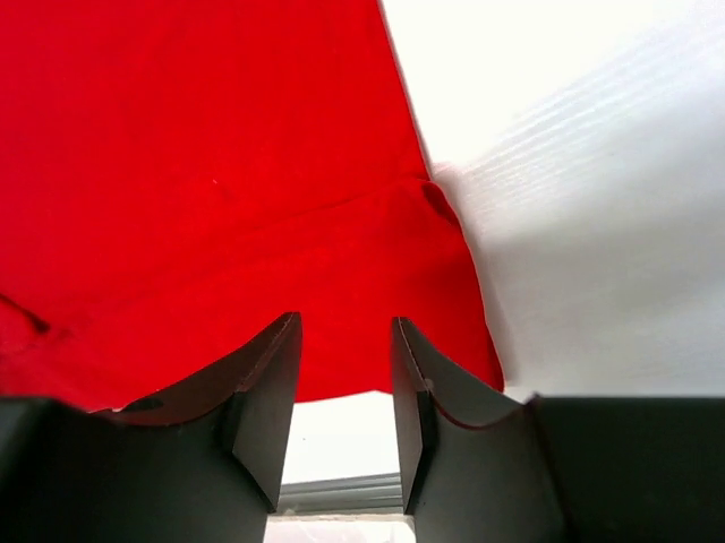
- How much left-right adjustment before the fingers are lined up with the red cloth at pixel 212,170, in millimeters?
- left 75 mm
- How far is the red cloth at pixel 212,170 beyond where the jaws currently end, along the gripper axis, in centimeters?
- approx. 11.1 cm
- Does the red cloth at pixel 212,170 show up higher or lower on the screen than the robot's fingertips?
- higher
